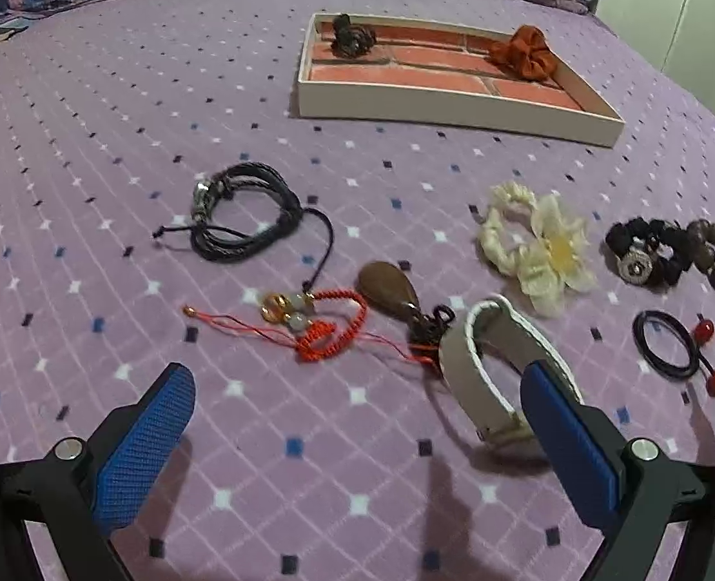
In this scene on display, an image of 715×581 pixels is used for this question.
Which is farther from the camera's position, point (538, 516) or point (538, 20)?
point (538, 20)

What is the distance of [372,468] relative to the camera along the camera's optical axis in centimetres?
14.9

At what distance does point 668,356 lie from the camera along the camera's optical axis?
0.599ft

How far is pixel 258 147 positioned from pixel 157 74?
218 mm

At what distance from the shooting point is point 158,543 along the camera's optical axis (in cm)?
11.8

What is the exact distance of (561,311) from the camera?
0.663 feet

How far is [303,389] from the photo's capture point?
168mm

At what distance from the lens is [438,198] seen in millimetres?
258

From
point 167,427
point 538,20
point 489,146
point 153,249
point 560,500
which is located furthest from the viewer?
point 538,20

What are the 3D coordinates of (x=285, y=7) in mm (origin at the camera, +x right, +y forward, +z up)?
(-126, 554, 485)

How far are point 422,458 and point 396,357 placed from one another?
4.9cm

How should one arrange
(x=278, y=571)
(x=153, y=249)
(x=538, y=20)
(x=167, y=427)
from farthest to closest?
(x=538, y=20)
(x=153, y=249)
(x=278, y=571)
(x=167, y=427)

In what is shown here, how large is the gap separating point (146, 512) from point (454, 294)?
0.591ft

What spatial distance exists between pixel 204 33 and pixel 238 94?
0.243 metres

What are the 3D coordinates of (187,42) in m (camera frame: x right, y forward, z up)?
(-0.233, 0.431, 0.333)

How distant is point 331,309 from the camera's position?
0.194 meters

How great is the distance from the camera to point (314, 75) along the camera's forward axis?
371 mm

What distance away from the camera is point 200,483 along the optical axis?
13.6cm

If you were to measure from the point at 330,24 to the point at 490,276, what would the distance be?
0.423 m

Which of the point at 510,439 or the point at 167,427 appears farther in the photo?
the point at 510,439

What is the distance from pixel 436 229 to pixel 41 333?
0.237 meters

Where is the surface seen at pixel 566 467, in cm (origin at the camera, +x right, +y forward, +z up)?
(5.1, 8.1, -4.4)
